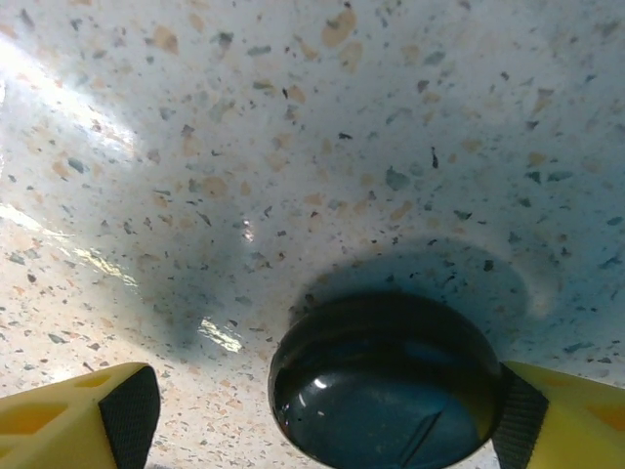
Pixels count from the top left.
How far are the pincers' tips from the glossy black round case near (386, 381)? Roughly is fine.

3 cm

